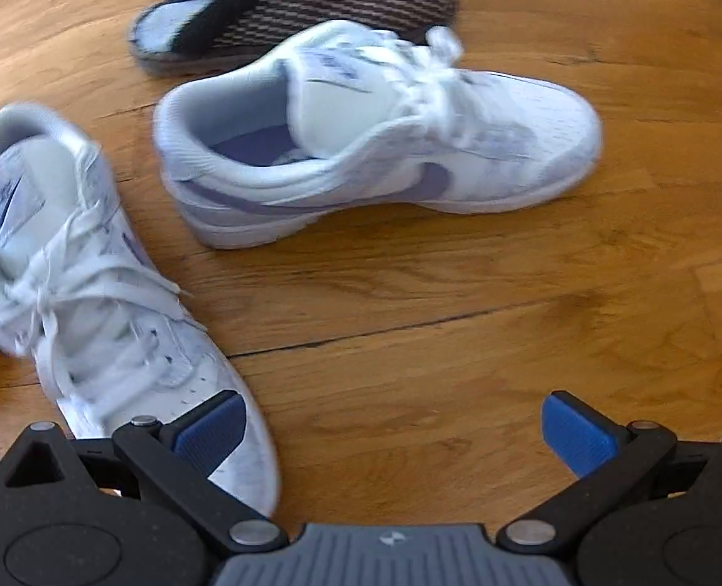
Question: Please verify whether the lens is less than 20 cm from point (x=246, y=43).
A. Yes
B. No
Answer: B. No

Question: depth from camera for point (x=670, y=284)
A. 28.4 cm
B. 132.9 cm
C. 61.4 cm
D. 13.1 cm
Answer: A. 28.4 cm

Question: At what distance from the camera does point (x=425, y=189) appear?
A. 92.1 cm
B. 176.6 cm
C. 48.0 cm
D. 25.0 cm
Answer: D. 25.0 cm

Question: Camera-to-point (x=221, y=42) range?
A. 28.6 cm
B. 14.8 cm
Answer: A. 28.6 cm

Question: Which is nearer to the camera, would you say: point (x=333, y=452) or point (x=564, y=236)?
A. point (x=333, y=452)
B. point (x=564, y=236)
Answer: A. point (x=333, y=452)

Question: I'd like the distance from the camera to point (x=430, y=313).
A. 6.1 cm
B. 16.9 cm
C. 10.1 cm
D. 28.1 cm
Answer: D. 28.1 cm

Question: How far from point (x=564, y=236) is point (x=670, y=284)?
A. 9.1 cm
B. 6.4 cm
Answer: A. 9.1 cm

